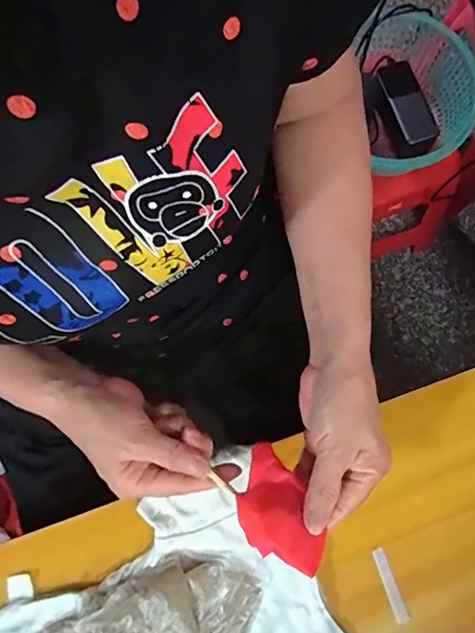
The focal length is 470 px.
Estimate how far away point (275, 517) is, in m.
0.328
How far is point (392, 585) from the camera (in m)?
0.398
